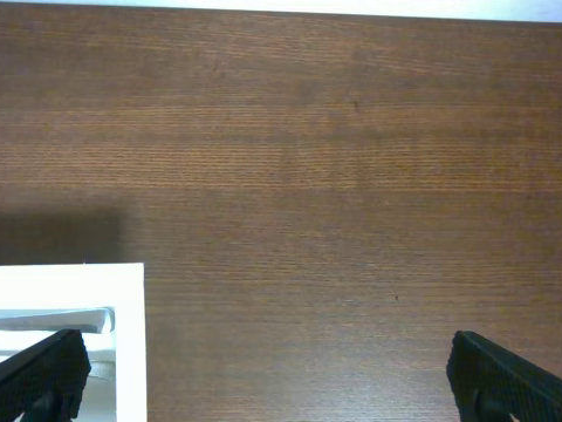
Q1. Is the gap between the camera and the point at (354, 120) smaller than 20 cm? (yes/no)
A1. No

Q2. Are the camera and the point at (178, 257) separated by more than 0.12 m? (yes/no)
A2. Yes

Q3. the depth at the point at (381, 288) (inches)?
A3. 11.9 in

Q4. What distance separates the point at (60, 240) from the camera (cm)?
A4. 28.3 cm

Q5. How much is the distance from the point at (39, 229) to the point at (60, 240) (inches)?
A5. 0.7 in

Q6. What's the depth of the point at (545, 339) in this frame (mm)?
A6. 309 mm

